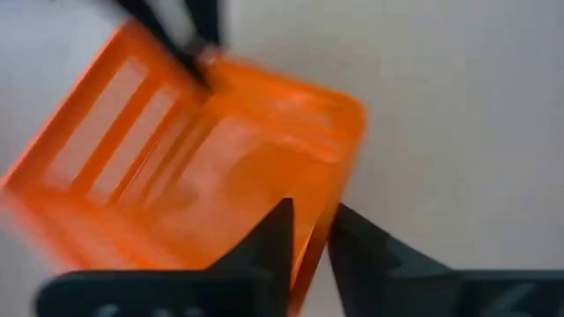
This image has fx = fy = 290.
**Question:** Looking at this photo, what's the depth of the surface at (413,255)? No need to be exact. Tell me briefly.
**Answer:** Close to 0.06m.

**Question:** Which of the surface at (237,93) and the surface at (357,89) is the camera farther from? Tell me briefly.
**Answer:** The surface at (357,89), I'd say.

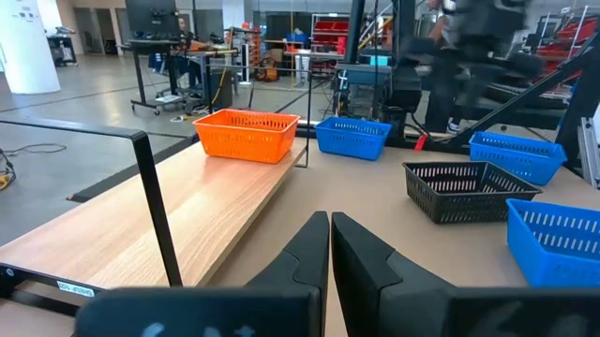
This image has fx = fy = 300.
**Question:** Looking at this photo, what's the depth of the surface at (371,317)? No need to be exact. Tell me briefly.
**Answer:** Close to 0.06m.

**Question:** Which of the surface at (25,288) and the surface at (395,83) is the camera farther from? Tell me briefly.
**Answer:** The surface at (395,83), I'd say.

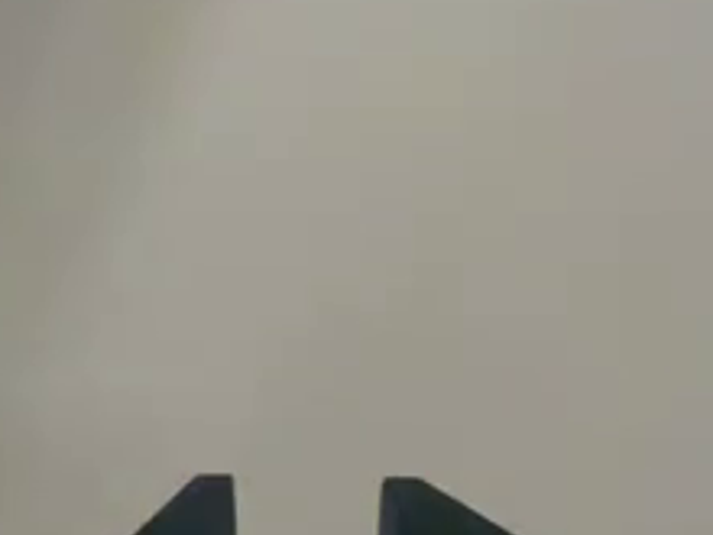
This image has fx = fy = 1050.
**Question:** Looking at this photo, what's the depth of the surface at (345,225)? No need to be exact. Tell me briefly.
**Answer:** Close to 0.28m.

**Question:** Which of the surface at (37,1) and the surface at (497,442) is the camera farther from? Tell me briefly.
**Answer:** The surface at (37,1), I'd say.

